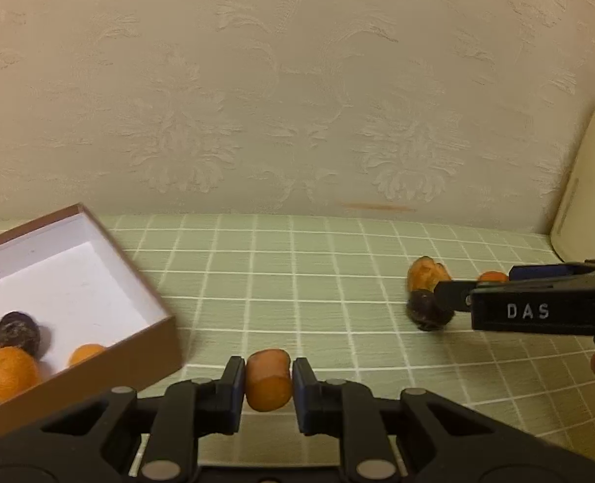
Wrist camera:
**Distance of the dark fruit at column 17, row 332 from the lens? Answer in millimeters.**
194 millimeters.

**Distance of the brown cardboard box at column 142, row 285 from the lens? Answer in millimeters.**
228 millimeters.

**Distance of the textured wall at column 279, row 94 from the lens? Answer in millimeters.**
366 millimeters.

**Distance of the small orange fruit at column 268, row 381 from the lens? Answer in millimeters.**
131 millimeters.

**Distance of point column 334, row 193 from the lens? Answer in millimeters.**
427 millimeters.

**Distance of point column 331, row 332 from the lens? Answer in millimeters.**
260 millimeters.

